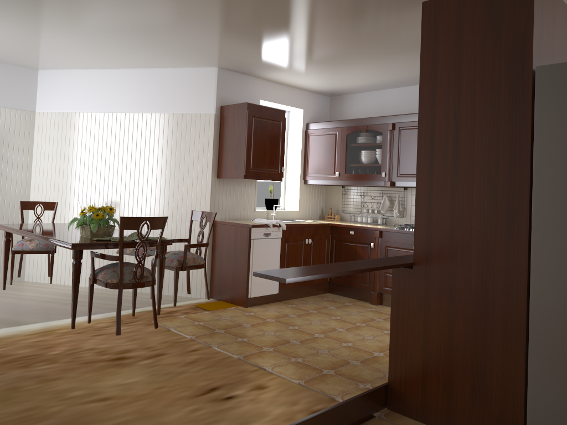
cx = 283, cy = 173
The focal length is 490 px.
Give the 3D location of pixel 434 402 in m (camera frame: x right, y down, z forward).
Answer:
(0.75, 1.14, 2.43)

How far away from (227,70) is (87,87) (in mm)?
1645

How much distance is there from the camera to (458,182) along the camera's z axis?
2.42 metres

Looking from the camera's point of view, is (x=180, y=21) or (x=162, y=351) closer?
(x=162, y=351)

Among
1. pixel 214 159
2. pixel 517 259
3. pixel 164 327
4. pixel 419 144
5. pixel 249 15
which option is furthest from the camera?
pixel 214 159

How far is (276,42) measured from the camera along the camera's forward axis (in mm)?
4288

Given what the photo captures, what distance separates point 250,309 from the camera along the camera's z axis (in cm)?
470

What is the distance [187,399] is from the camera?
265cm

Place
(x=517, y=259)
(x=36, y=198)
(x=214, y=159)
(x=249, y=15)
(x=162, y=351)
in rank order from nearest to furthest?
(x=517, y=259)
(x=162, y=351)
(x=249, y=15)
(x=214, y=159)
(x=36, y=198)

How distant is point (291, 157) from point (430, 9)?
380 cm

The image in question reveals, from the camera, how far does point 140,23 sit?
394 centimetres

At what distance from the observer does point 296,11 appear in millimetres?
3536

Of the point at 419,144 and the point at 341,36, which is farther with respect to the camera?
the point at 341,36

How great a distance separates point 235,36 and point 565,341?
10.6ft

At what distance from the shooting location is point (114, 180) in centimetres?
542

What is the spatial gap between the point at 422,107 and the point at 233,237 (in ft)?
9.31

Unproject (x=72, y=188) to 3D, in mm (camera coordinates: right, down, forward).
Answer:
(-2387, 177, 5531)

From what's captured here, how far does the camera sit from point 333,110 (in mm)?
6504

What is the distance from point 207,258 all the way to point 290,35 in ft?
8.09

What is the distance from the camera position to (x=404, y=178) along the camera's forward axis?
5157 mm

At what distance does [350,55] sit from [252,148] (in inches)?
52.3

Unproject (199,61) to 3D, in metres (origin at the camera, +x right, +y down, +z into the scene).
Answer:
(-0.87, -1.15, 5.04)

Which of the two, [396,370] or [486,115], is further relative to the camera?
[396,370]
